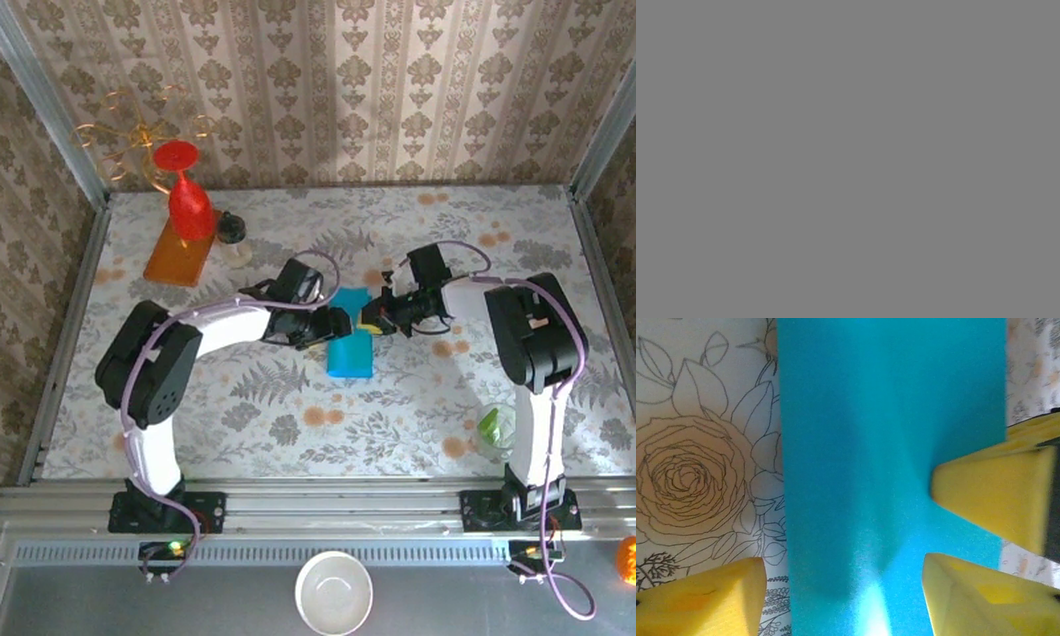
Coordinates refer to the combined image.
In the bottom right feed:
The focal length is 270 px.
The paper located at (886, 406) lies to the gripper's right.
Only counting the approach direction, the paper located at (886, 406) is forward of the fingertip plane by 3.0 centimetres.
